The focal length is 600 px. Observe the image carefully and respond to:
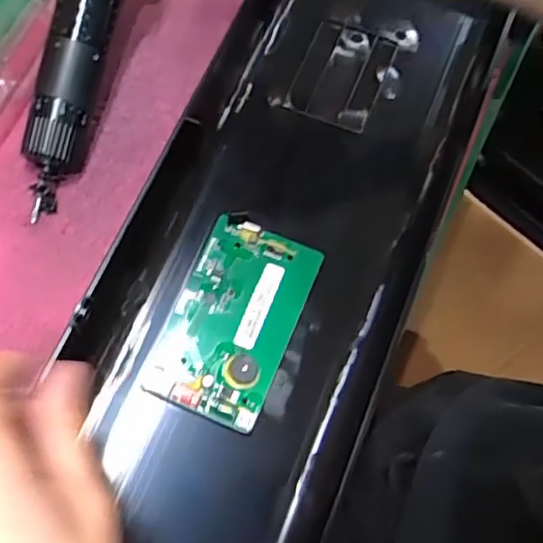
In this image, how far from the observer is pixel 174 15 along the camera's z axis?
1.349 feet

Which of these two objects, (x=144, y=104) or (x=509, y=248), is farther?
(x=509, y=248)

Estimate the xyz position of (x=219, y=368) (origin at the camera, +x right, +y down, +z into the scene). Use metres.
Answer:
(-0.026, 0.049, 0.296)

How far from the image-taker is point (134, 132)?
36.4 centimetres

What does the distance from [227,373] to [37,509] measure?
5.84 inches

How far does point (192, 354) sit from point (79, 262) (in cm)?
8.2

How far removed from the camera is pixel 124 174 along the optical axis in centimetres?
34.8

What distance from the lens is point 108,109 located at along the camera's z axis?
369 mm

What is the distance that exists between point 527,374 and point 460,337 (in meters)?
0.09

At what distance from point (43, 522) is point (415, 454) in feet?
1.26

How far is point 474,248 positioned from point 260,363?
0.46 metres

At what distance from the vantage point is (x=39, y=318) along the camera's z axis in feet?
0.99

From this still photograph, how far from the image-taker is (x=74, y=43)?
0.33 meters

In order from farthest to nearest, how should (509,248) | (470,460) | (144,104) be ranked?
(509,248) → (470,460) → (144,104)

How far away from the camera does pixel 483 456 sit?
468 millimetres

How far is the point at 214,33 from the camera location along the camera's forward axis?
0.41 meters

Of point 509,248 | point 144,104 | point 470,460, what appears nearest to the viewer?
point 144,104

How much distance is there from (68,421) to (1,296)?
0.13 metres

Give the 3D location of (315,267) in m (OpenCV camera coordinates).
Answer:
(0.022, 0.000, 0.331)

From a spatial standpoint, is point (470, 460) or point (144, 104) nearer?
point (144, 104)

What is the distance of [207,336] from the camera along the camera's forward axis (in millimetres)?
302

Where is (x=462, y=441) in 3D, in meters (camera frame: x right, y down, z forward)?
(0.147, 0.135, 0.485)
